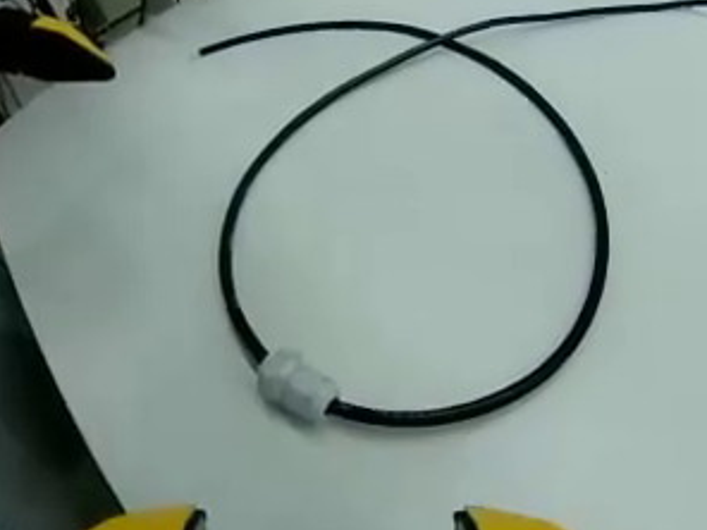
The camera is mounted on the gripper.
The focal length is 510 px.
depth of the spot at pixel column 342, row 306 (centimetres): 22.6
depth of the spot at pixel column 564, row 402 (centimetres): 18.0
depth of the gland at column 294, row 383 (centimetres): 18.9
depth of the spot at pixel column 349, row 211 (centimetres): 26.0
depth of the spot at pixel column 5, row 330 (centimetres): 26.0
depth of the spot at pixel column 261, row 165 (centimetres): 29.2
